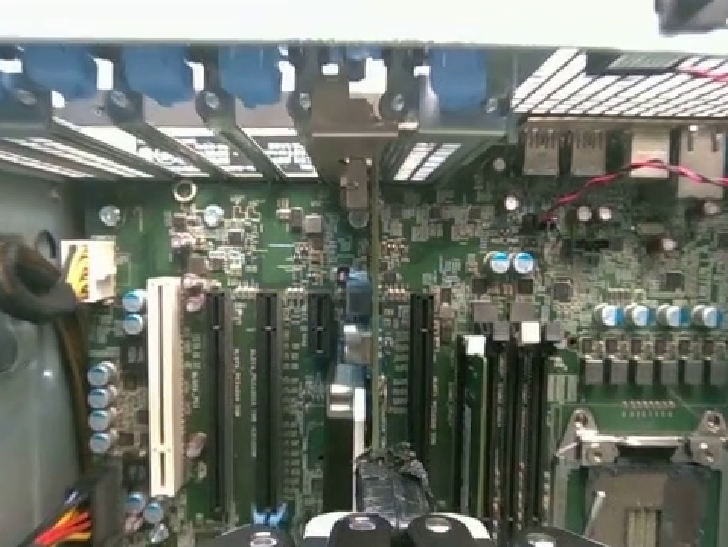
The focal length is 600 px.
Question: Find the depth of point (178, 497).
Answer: 246 mm

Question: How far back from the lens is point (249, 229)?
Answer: 243 mm

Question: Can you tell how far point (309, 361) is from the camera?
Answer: 245 mm

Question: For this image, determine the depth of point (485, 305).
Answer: 242 mm

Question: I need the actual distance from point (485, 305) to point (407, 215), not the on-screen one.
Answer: 48 mm

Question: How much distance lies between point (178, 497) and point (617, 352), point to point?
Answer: 192 mm

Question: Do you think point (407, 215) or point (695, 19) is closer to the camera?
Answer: point (695, 19)

